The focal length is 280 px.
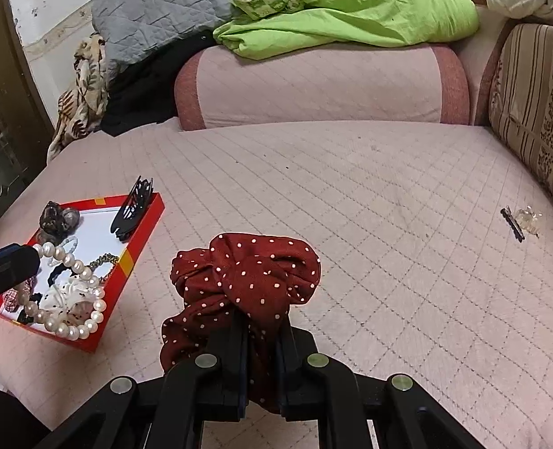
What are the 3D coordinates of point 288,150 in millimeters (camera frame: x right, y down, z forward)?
(23, -138, 499)

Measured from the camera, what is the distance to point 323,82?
0.576 meters

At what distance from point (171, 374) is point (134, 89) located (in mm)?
873

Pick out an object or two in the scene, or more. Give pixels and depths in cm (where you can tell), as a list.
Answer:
- bead bracelet (80, 289)
- dark red polka-dot scrunchie (246, 281): 9.7 cm

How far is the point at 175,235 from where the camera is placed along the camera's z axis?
14.24 inches

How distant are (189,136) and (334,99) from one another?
0.363 m

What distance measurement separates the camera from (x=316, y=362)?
0.073 metres

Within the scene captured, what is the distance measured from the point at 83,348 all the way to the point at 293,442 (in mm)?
234

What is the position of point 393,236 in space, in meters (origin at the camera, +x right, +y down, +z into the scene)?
(0.142, 0.014, 0.313)

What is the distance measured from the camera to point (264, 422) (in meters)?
0.178

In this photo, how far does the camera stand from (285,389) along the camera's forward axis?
0.068m

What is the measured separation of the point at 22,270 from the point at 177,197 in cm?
33.8

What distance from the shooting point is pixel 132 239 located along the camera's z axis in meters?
0.321

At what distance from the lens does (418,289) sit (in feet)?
0.830

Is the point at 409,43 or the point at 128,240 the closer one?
the point at 128,240

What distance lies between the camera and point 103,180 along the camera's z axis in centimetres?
52.5

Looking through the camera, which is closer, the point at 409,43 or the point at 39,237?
the point at 39,237

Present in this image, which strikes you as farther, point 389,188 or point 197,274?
point 389,188
